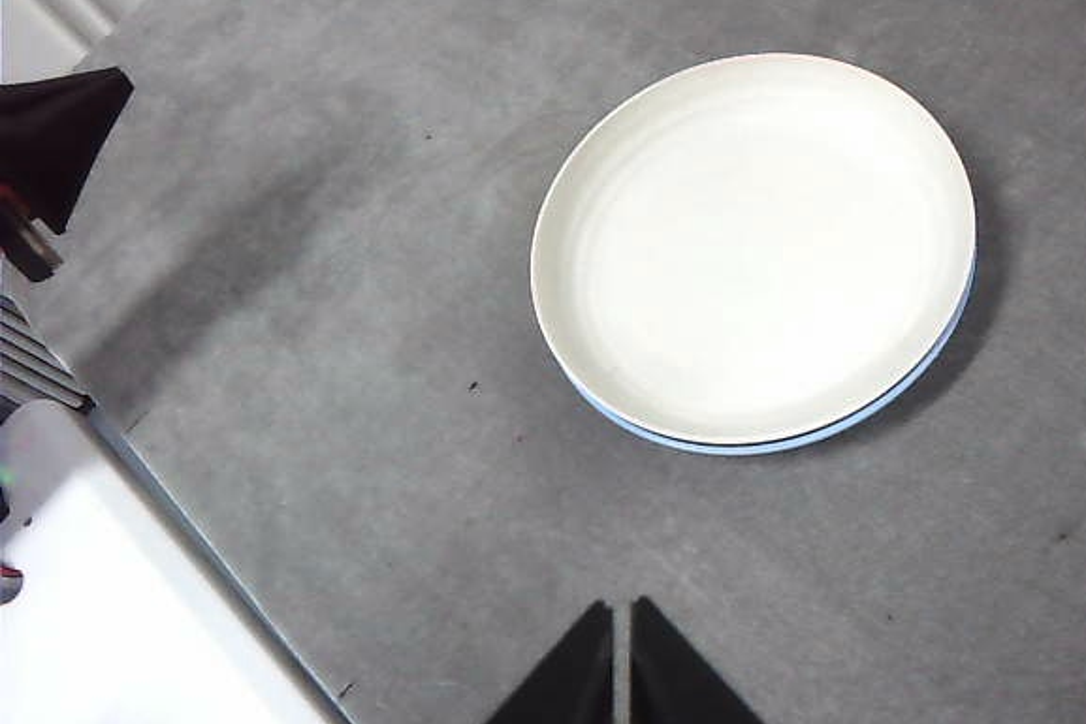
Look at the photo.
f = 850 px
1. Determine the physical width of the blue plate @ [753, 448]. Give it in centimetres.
Just about 20.6cm.
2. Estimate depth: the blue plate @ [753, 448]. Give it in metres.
It's roughly 0.366m from the lens.
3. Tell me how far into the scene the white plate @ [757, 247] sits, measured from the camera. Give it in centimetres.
41.6cm.
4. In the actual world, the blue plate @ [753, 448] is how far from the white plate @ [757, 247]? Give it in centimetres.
About 11.0cm.
